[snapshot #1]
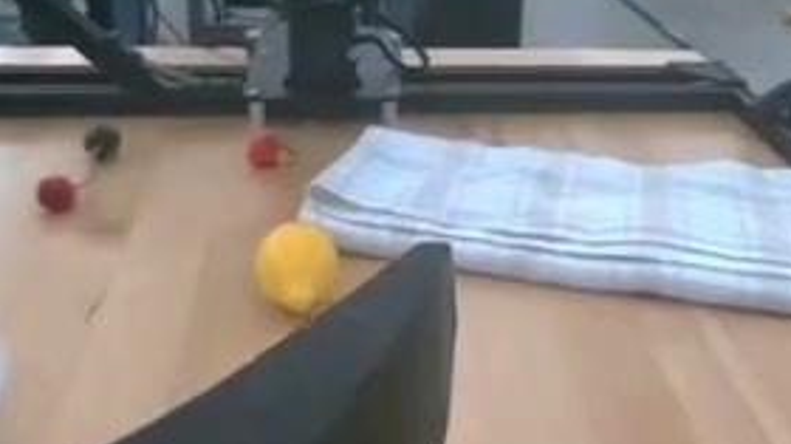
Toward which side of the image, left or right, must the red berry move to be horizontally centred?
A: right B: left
A
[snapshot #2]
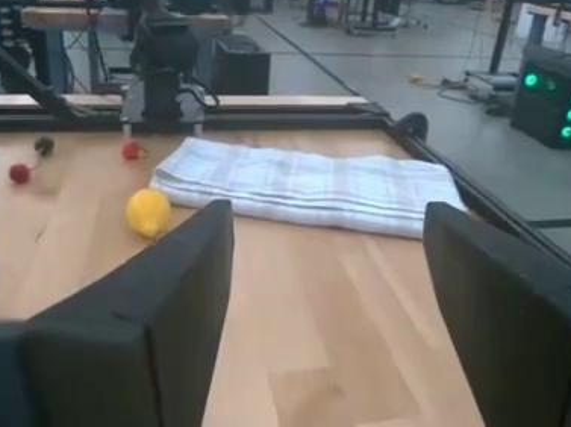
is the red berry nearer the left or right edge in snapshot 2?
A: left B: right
A
